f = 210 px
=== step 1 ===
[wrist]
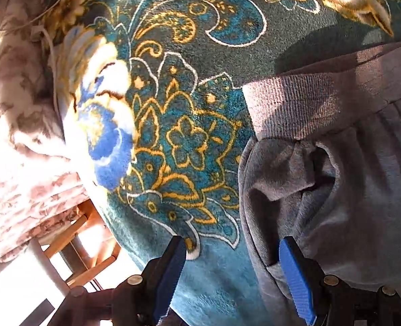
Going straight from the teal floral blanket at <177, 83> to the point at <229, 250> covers 150mm.
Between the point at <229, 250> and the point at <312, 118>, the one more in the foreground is the point at <312, 118>.
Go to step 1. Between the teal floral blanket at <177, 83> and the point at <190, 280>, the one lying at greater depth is the point at <190, 280>.
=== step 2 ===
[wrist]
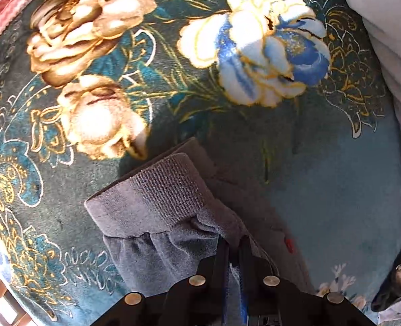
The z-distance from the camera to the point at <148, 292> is 148mm.
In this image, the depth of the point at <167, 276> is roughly 144mm.
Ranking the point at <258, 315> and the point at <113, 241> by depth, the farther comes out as the point at <113, 241>.
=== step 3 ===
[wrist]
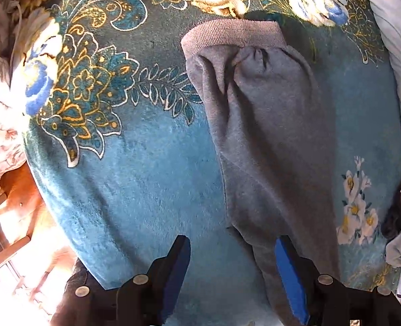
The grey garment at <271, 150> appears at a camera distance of 251mm.
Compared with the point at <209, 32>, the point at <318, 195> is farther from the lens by 74mm.
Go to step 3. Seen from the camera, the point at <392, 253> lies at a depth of 336mm.
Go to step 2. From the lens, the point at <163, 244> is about 134mm away.
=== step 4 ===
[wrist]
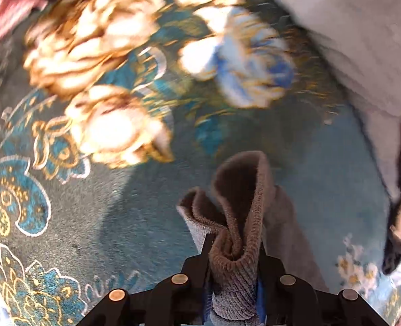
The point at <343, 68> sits 292mm from the camera.
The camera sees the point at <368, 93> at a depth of 281mm.
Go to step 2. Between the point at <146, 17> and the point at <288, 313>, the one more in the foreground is the point at <288, 313>.
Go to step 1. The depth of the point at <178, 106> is 164mm.
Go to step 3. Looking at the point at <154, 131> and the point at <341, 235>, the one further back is the point at <341, 235>.
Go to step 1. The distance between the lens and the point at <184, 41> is 155mm.
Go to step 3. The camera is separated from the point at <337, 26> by 256mm.
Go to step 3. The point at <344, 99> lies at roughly 273mm from the camera.
